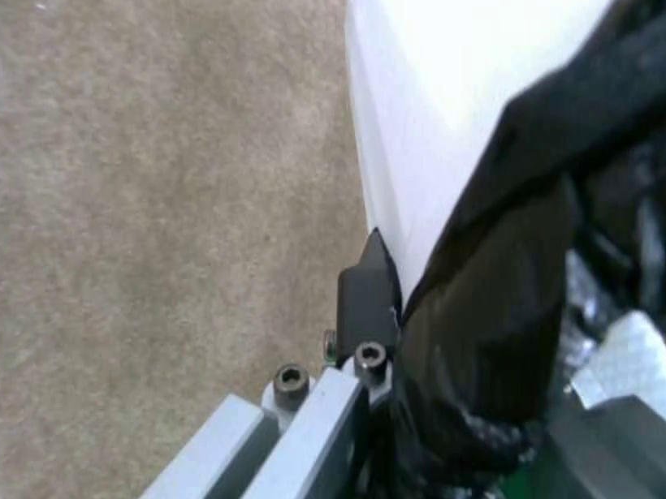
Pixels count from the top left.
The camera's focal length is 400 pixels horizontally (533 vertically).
Between the spot at column 71, row 257 and the spot at column 257, row 182, what's closest to the camera? Reply in plain English. Checking the spot at column 71, row 257 against the spot at column 257, row 182, the one with less depth is the spot at column 71, row 257.
Judge whether the spot at column 153, row 51 lies more than 30 cm away from the camera. Yes
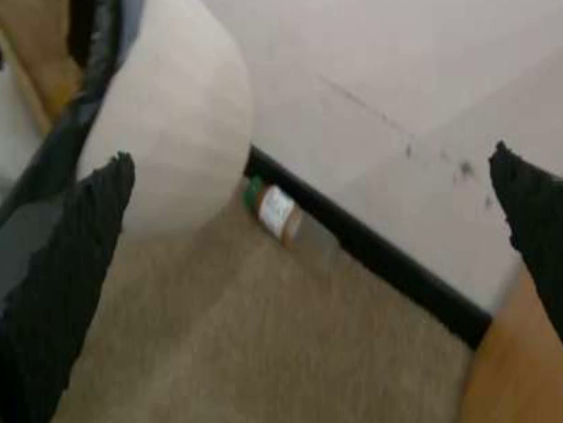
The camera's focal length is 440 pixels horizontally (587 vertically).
Between the black baseboard at pixel column 388, row 262 and the spot at column 517, row 361, what's closest to the camera? Reply in plain English. Checking the black baseboard at pixel column 388, row 262 against the spot at column 517, row 361, the one with less depth is the spot at column 517, row 361.
Judge whether the spot at column 335, row 132 lies more than 50 cm away from the camera. Yes
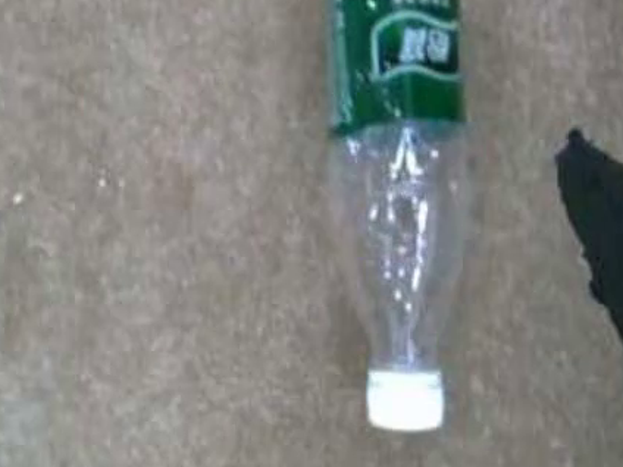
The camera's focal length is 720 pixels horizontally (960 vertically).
Between the spot at column 476, row 87 and the bottle at pixel column 397, row 159, what's closest to the camera? Reply in plain English. Checking the spot at column 476, row 87 against the bottle at pixel column 397, row 159, the one with less depth is the bottle at pixel column 397, row 159.
Judge whether the spot at column 194, row 279 lies more than 71 cm away from the camera. No
